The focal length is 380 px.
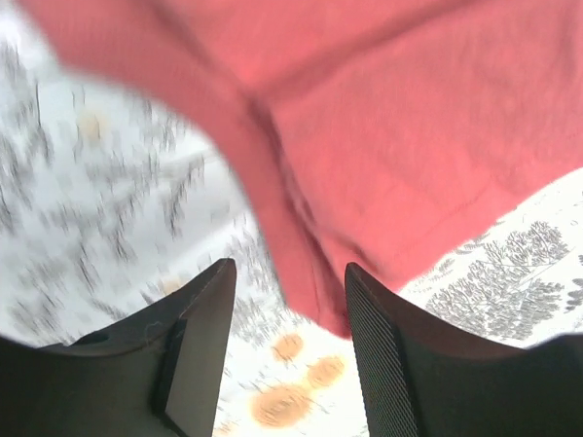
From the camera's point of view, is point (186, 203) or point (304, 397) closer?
point (186, 203)

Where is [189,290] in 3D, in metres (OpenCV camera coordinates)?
(-0.029, 0.020, 0.108)

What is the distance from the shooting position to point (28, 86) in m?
0.15

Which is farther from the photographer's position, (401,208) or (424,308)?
(424,308)

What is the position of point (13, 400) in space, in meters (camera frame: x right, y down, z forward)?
(-0.028, 0.018, 0.037)

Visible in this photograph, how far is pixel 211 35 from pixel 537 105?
17.5 cm

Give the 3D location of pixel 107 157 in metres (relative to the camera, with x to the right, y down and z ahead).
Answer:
(-0.083, -0.028, 0.171)

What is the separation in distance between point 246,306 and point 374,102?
0.13 metres

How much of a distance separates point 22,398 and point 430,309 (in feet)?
0.83

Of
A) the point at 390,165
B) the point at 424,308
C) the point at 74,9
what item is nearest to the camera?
the point at 74,9

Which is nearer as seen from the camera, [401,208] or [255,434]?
[401,208]

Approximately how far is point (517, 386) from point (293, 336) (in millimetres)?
209

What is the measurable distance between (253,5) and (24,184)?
0.414 feet

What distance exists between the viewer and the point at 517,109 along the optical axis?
206mm

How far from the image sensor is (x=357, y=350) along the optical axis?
0.12 metres

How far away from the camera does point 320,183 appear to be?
0.638 feet

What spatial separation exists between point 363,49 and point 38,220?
0.550 ft

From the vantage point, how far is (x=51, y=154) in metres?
0.17

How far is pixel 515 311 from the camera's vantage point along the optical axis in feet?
0.91

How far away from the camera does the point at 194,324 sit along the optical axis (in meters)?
0.09

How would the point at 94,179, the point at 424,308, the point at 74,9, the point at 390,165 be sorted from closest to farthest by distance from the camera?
the point at 74,9, the point at 94,179, the point at 390,165, the point at 424,308

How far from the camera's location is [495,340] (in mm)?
287

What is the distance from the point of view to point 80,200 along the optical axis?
0.18 metres
